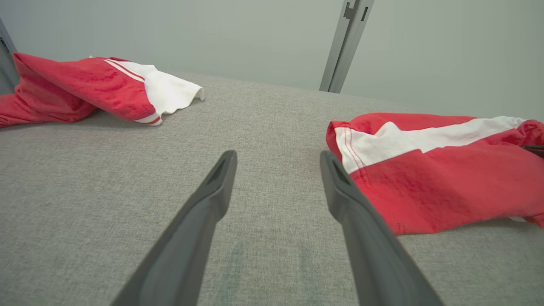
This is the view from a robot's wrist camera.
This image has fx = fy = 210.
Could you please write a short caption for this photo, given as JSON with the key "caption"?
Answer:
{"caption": "Two red and white cloths lie on a grey surface on either side of a gripper's dark fingers."}
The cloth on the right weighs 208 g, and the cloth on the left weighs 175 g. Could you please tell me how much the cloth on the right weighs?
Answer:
The cloth on the right weighs 208 g.
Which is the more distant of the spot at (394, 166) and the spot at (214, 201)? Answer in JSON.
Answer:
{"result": "spot at (394, 166)"}
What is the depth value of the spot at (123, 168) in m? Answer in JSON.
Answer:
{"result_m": 0.187}
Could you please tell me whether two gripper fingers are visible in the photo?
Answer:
Yes, two are visible.
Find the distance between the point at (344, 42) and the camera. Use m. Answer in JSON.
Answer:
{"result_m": 0.618}
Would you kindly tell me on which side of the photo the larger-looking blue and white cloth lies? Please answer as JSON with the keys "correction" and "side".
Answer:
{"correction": "The cloth is red and white, not blue and white.", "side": "right"}
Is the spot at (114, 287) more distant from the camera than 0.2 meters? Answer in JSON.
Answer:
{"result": false}
